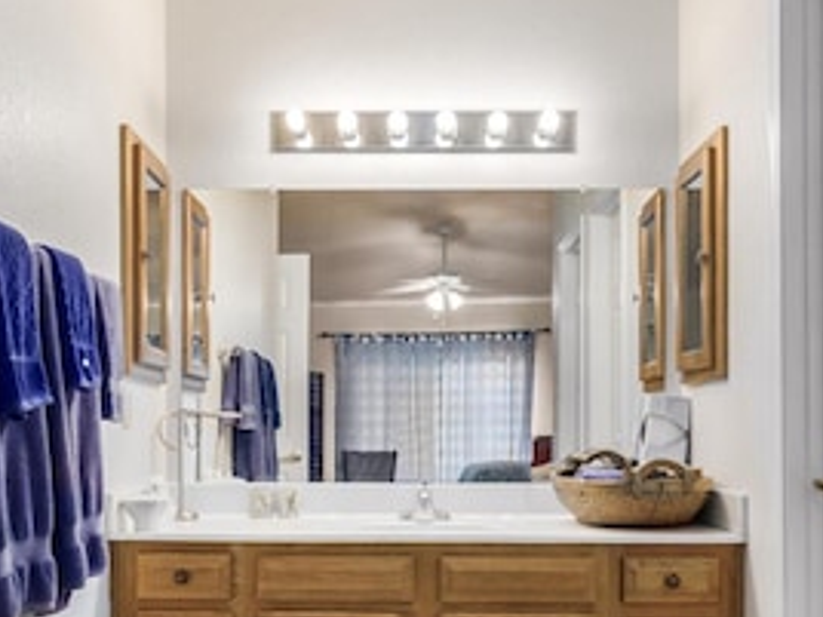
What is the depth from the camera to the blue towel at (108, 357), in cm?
217.0
